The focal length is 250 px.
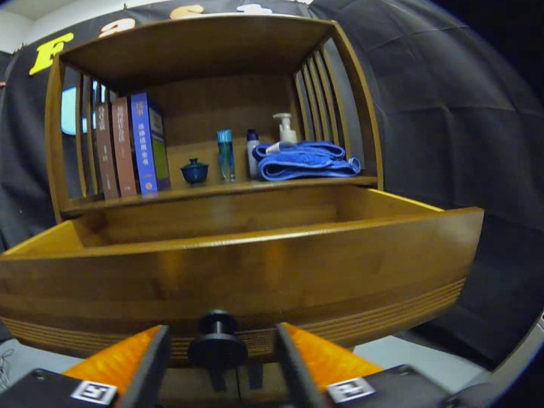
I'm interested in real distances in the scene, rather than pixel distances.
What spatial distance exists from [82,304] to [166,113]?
0.70 metres

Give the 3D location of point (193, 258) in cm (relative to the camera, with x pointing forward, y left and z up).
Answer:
(14.5, 4.8, -3.9)

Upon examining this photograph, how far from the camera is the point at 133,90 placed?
607mm

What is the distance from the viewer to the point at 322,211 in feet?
1.55

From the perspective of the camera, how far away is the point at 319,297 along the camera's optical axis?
168mm

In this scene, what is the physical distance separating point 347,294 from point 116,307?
176 millimetres

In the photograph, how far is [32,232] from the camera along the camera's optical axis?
2.912ft

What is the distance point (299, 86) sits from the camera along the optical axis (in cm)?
69.3

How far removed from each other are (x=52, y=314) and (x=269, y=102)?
79.0cm

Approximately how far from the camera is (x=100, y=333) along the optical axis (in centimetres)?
13.6

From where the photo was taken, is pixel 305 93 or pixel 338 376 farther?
pixel 305 93

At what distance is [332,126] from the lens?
0.57m

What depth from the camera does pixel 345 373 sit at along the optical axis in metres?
0.08

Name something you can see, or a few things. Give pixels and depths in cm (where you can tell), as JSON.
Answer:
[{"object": "black knob", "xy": [217, 340]}, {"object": "countertop", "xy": [217, 187]}, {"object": "wooden drawer", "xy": [226, 268], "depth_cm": 15.0}]

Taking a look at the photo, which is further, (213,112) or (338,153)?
(213,112)

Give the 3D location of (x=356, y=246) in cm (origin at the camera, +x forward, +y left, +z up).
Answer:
(16.8, -6.2, -3.3)

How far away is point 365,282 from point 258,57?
662mm

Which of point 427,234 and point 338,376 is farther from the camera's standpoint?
point 427,234
